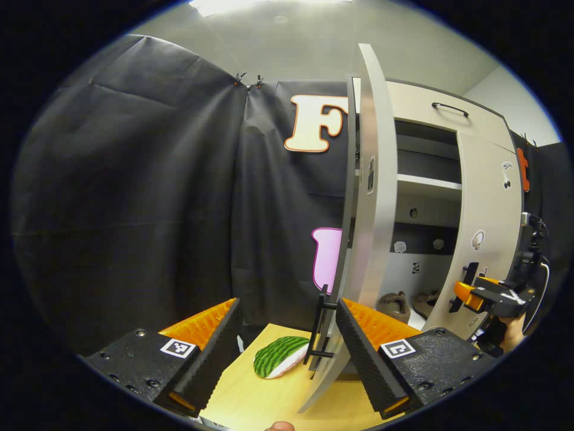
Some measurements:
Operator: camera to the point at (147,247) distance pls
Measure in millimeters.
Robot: 400
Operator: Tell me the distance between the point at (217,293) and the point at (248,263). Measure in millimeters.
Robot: 191
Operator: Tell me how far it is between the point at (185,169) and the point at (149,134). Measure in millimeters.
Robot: 175
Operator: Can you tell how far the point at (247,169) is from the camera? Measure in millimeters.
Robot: 753
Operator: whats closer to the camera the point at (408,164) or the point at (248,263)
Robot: point at (408,164)
